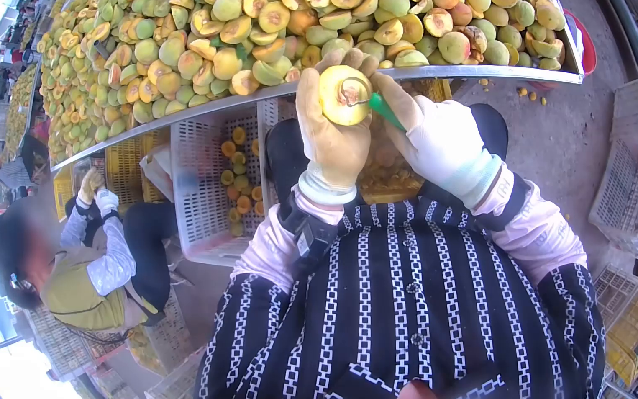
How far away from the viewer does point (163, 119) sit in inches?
21.72

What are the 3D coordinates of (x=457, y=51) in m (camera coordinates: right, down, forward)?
(0.231, -0.246, 0.332)

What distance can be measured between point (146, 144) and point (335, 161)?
0.950 meters

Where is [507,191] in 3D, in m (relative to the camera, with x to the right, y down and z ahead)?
(0.192, -0.005, 0.211)

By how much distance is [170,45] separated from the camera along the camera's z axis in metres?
0.404

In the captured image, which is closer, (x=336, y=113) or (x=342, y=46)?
(x=336, y=113)

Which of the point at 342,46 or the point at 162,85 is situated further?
the point at 162,85

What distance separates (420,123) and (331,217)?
5.63 inches

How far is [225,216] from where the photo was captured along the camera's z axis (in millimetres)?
1026

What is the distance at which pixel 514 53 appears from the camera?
32.5cm

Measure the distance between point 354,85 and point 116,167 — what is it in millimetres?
1303

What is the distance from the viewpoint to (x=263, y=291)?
274mm

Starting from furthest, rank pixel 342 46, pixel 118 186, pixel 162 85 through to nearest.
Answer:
pixel 118 186 > pixel 162 85 > pixel 342 46

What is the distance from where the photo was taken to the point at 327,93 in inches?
9.42

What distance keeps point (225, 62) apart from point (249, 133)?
0.594 metres

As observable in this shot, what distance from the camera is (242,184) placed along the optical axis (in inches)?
38.42

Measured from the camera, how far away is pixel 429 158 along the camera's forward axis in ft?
0.746

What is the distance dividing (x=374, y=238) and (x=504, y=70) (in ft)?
1.269

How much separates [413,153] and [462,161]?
52 millimetres

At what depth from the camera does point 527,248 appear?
0.220m

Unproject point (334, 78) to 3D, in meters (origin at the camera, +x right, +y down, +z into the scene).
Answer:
(0.014, -0.120, 0.236)

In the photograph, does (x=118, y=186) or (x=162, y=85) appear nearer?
(x=162, y=85)

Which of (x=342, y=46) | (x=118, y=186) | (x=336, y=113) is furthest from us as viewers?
(x=118, y=186)
